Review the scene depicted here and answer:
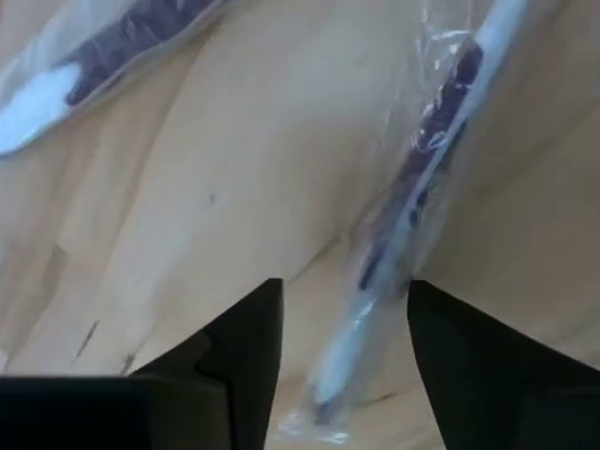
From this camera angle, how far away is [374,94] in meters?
0.097

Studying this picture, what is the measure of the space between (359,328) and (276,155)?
2.30 inches

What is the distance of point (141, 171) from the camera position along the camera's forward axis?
0.133 m

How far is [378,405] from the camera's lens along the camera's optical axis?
0.136 metres

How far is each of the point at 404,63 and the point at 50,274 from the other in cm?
16.4

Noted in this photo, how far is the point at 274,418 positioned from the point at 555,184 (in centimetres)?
12.8

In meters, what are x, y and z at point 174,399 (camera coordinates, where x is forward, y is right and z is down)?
(0.043, -0.013, 0.018)

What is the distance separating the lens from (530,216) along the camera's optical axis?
3.75 inches

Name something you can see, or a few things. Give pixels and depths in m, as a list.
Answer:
- plastic-wrapped toothbrush [408,213]: 0.104 m

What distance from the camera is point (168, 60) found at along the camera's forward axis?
11.4cm

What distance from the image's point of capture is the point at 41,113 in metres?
0.137

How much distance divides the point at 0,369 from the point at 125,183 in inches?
6.57

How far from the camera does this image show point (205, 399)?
51mm

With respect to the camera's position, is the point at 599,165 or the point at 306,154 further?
the point at 306,154

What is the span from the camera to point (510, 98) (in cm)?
8.7

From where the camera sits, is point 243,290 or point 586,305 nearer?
point 586,305

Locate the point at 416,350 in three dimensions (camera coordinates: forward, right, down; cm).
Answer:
(9.7, 2.8, 3.0)

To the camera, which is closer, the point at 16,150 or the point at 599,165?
the point at 599,165
